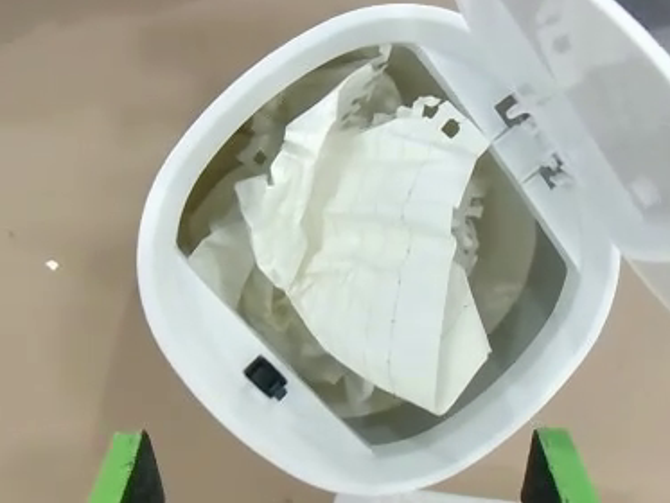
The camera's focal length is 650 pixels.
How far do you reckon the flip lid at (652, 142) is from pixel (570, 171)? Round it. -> About 0.08 m
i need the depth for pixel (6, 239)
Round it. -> About 0.28 m
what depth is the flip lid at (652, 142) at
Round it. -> About 0.10 m
